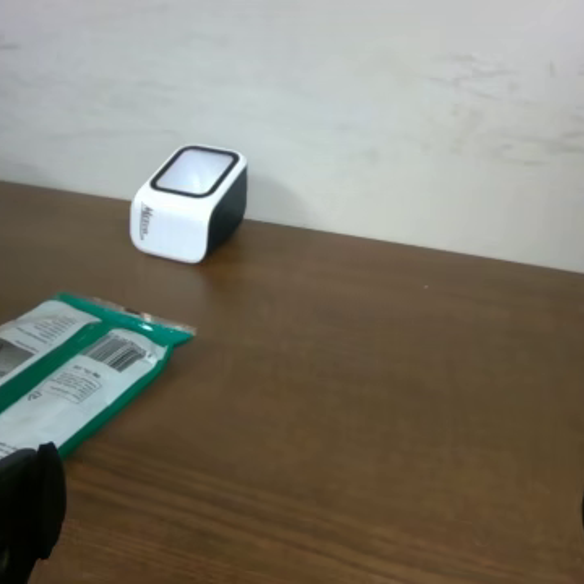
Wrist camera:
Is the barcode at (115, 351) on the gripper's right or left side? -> left
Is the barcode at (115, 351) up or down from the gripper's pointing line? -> down
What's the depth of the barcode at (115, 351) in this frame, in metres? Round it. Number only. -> 0.37
